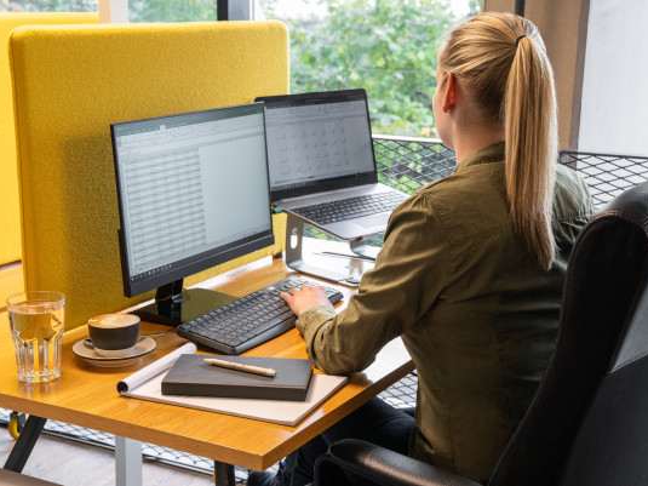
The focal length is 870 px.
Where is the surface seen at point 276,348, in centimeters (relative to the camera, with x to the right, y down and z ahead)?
(-7, 17, 137)

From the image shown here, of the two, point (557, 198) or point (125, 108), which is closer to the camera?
point (557, 198)

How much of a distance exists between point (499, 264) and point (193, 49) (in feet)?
2.66

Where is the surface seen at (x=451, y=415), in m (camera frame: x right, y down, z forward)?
(0.17, 0.23, 1.18)

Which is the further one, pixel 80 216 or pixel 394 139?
pixel 394 139

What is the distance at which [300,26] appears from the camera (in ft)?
17.4

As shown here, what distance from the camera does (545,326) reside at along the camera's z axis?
116 cm

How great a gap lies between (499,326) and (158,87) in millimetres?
784

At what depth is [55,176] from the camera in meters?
1.36

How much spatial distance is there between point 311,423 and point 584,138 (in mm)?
1392

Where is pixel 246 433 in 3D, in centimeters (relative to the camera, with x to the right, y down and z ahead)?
(-10, 24, 107)

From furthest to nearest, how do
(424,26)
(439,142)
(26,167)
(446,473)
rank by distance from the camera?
1. (424,26)
2. (439,142)
3. (26,167)
4. (446,473)

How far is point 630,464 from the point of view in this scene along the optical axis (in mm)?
990

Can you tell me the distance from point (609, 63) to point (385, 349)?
1.21 metres

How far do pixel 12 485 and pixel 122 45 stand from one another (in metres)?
0.74

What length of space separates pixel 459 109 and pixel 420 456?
50 centimetres

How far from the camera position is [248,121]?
161cm

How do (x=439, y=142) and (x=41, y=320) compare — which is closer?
(x=41, y=320)

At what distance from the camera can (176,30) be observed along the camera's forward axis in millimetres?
1600

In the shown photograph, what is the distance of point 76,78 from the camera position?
1.38 m

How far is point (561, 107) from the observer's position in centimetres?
216

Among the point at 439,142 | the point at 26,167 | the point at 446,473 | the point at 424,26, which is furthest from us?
the point at 424,26

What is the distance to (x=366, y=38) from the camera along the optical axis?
17.4 feet
